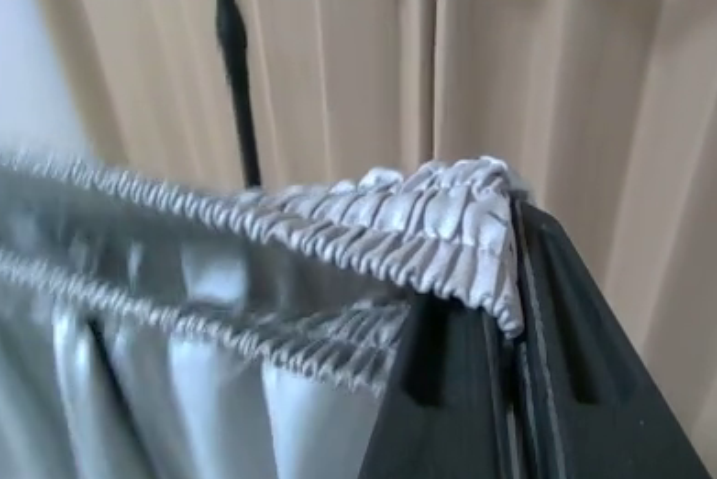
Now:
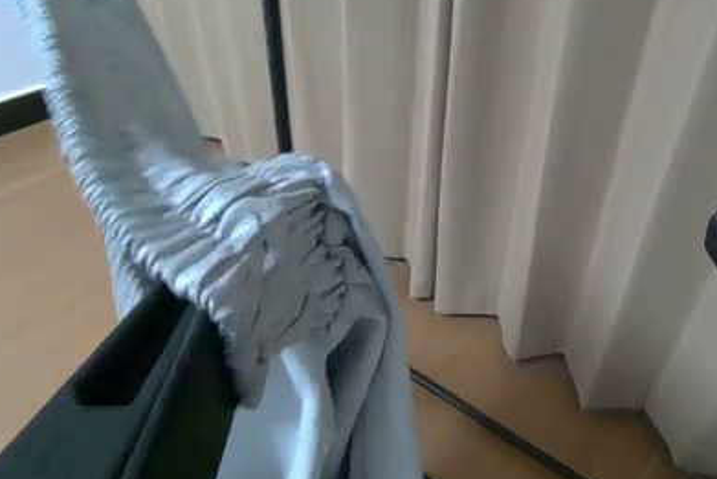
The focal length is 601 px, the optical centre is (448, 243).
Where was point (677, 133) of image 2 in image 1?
[673, 227]
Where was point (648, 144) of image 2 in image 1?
[643, 237]
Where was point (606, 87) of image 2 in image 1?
[595, 183]
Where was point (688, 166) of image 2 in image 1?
[687, 262]
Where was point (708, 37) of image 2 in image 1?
[698, 132]
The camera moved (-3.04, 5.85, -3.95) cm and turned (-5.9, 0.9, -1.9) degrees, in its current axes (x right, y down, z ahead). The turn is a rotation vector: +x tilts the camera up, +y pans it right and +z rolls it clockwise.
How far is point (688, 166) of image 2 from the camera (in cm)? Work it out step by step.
Match in image 1: (687, 262)
Lens distortion: small
Corrected for the turn = (687, 262) rotated by (5.9, -0.9, 1.9) degrees = (677, 208)
Parallax in y = 208 - 166 = 42 px
Pixels from centre = 208 - 243 = -35 px
Depth = (focal length · move down - pixels from centre · move ahead) / parallax = (601 · 5.85 - (-35) · (-3.95)) / 42 = (3515.85 - 138.25) / 42 = 3377.6 / 42 = 80.4 cm
